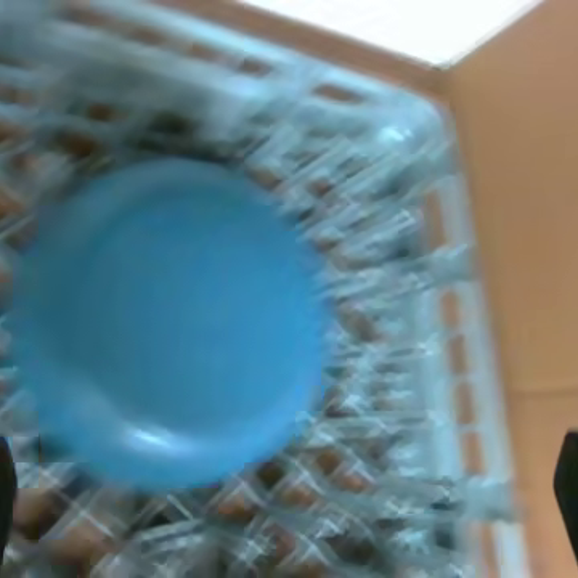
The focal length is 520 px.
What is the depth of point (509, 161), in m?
0.593
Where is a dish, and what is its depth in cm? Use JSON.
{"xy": [169, 323], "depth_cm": 27.6}
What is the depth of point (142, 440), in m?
0.260
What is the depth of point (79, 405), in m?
0.250
